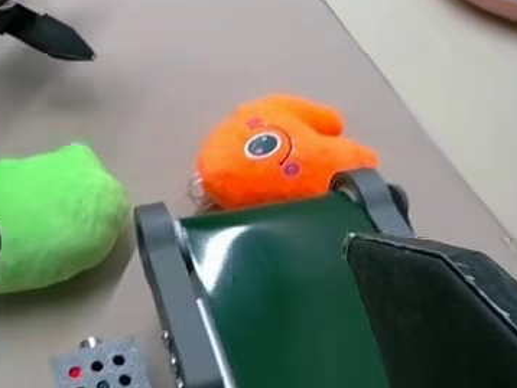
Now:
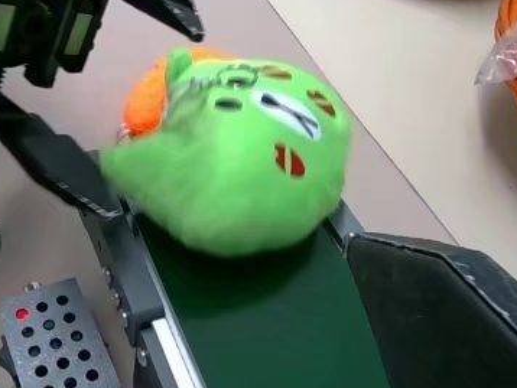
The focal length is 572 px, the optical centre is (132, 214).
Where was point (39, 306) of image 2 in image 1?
[94, 365]
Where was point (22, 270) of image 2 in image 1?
[81, 329]
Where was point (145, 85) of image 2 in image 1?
[220, 134]
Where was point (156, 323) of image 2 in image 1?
out of view
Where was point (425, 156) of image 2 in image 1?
out of view
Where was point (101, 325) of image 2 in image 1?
out of view
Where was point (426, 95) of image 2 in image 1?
out of view
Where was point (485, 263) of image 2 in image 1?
on the gripper
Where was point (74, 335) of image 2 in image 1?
out of view
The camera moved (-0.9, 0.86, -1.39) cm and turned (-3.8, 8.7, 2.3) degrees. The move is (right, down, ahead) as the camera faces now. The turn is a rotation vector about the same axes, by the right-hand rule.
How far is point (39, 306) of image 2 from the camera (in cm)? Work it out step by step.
In image 1: (94, 365)
Lens distortion: small
Corrected for the turn = (94, 365) rotated by (3.8, -8.7, -2.3) degrees = (12, 331)
Disparity in x = 12 - 39 = -27 px
Pixels from centre = 12 - 132 = -120 px
Depth = (focal length × move right - pixels from centre × move ahead) / disparity = (572 × (-0.9) - (-120) × (-1.39)) / (-27) = (-514.8 - 166.8) / (-27) = -681.6 / (-27) = 25.2 cm
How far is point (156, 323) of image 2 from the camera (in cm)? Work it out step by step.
In image 1: out of view, so can't triangulate
Depth ≈ 22.1 cm
